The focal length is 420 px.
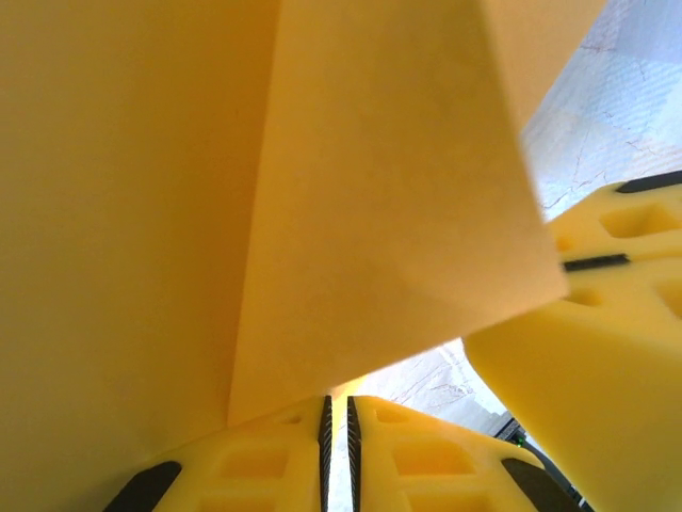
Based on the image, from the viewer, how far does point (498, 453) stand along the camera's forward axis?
0.064m

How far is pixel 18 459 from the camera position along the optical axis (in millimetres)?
48

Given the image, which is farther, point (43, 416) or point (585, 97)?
point (585, 97)

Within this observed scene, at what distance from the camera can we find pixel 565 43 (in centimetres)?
9.1

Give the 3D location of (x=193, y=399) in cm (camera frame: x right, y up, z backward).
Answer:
(-2.1, -2.1, -6.3)

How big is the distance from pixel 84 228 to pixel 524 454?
0.067m

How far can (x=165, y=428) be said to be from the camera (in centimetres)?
6.2

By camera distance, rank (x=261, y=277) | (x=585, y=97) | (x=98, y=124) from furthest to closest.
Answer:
(x=585, y=97)
(x=261, y=277)
(x=98, y=124)

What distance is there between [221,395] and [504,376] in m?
0.045

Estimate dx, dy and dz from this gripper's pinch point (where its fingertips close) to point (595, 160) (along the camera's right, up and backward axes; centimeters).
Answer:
(9.6, 7.1, -6.1)

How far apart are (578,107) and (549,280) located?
0.263 ft

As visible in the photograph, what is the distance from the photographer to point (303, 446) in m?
0.067

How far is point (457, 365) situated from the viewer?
0.163 metres

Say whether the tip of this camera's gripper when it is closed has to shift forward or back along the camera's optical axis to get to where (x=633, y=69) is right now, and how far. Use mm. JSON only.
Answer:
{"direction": "forward", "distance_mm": 41}

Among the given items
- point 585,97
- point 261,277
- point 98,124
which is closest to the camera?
point 98,124

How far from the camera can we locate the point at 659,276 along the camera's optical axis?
0.056 m

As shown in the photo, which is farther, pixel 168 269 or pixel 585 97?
pixel 585 97

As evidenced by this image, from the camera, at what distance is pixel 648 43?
130 mm

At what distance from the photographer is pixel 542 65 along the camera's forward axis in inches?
3.47

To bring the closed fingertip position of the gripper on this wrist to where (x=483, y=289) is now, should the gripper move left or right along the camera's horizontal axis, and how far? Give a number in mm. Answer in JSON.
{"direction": "right", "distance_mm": 21}

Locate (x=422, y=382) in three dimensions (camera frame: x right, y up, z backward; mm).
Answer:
(30, -42, -142)

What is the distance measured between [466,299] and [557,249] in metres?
0.019

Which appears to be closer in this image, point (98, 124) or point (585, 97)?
point (98, 124)

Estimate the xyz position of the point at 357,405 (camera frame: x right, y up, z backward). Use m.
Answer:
(0.004, -0.029, -0.082)

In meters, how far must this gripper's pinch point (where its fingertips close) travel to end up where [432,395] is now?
0.077
